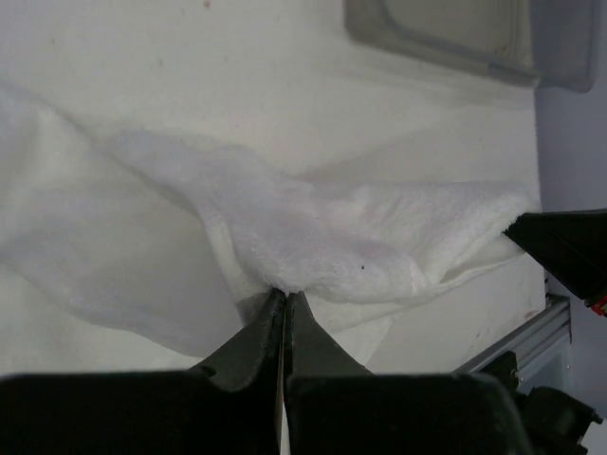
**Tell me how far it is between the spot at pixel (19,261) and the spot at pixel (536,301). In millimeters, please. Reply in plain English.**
The distance separating the spot at pixel (19,261) and the spot at pixel (536,301) is roughly 736 mm.

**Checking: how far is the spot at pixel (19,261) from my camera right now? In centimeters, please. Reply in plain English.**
The distance from the camera to the spot at pixel (19,261) is 26.7 cm.

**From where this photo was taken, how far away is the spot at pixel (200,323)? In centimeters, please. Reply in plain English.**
The distance between the lens and the spot at pixel (200,323) is 33.9 cm.

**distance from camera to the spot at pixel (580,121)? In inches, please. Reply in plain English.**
The camera is separated from the spot at pixel (580,121) by 24.0 in.

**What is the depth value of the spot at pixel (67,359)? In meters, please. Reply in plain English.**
The camera is separated from the spot at pixel (67,359) by 0.286 m.

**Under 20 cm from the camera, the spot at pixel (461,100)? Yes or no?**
no

